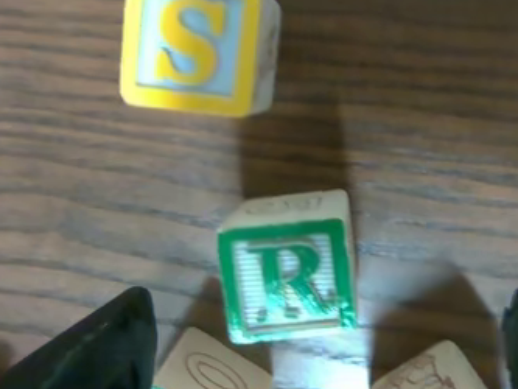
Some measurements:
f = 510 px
If the block at 285,237 were in the middle of the frame, which direction, left or right, would the camera turn to put the yellow-faced cube at 203,19 there instead?
(A) left
(B) right
(A) left
If a sideways scanning beam hits the yellow-faced cube at 203,19 after the block at 285,237, is it travelling toward the right or left?
(A) left
(B) right
(A) left
